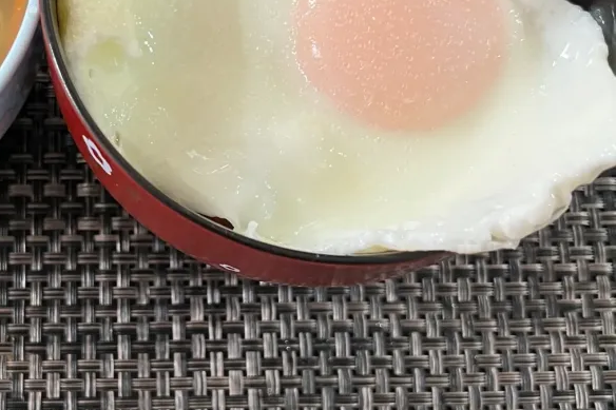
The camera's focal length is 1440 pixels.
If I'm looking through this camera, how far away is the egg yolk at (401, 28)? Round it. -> ~27 cm
